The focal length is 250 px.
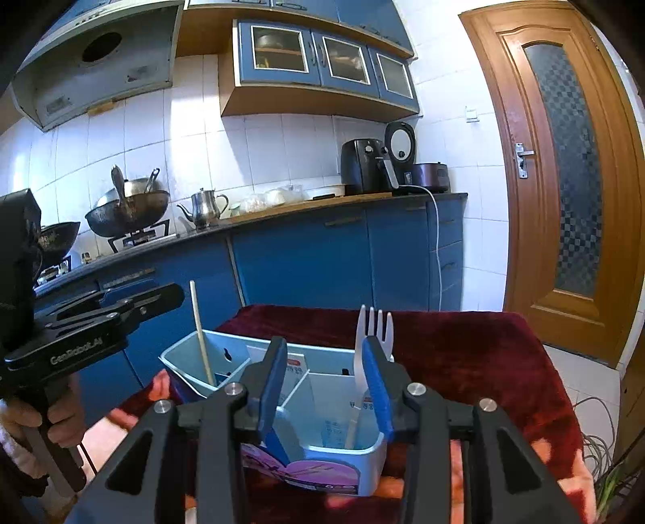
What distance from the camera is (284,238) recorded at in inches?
26.75

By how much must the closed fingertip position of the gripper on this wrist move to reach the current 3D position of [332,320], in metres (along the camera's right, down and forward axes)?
(0.016, 0.036, 0.308)

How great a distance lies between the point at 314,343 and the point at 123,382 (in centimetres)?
58.6

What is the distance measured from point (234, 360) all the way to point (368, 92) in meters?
1.266

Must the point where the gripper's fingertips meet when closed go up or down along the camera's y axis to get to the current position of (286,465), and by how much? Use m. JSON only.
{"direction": "down", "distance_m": 0.092}

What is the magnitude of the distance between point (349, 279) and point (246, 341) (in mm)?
656

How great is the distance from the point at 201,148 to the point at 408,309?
118.9cm

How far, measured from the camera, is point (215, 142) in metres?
0.927

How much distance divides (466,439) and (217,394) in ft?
0.289

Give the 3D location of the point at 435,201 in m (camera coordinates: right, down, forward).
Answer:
(0.523, -0.366, 1.033)

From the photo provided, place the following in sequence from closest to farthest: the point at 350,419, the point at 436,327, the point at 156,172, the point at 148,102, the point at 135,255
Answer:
the point at 350,419
the point at 436,327
the point at 135,255
the point at 156,172
the point at 148,102

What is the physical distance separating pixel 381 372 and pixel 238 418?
0.055m

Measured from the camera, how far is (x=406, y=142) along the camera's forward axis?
4.132 feet

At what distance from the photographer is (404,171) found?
118.5cm

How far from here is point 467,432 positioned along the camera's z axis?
0.202 feet

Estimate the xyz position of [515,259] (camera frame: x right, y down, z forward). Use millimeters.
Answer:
(995, -104, 992)

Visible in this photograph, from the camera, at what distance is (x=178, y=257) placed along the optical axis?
0.531m

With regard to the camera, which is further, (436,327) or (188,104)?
(188,104)

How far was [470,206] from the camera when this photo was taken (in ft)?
3.827

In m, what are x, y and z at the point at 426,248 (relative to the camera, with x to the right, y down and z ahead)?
(0.473, -0.144, 1.058)

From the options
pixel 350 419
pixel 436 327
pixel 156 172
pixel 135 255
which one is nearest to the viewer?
pixel 350 419

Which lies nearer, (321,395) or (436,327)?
(321,395)

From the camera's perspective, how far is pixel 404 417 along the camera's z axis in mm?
68

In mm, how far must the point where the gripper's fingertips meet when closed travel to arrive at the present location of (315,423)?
103

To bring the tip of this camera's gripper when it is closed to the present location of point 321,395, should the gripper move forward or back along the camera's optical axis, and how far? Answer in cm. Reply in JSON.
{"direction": "forward", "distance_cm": 5.1}

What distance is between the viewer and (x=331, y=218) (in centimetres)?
74.9

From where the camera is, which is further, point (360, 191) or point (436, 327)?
point (360, 191)
